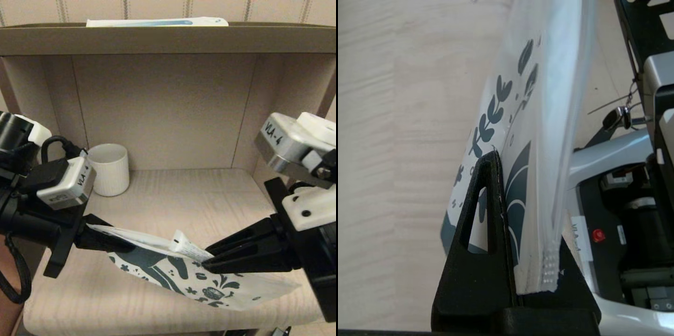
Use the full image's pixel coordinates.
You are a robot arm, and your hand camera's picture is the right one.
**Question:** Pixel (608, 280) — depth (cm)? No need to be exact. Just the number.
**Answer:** 68

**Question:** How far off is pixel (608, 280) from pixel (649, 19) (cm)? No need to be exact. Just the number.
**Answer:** 50

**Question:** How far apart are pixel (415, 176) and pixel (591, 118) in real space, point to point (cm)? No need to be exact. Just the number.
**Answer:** 99

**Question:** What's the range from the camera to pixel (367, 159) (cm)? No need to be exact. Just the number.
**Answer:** 25

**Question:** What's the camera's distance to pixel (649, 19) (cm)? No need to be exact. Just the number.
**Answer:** 48

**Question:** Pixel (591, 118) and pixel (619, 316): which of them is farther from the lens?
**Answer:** pixel (591, 118)

